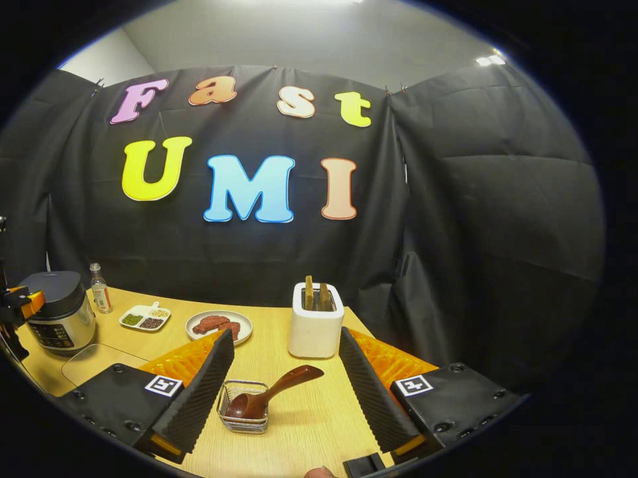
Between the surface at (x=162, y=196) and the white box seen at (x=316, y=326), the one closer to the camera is the white box seen at (x=316, y=326).
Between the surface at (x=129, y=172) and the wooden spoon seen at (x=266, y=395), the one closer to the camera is the wooden spoon seen at (x=266, y=395).
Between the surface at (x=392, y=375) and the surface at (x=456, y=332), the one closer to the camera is the surface at (x=392, y=375).
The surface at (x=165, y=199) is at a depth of 695 millimeters.
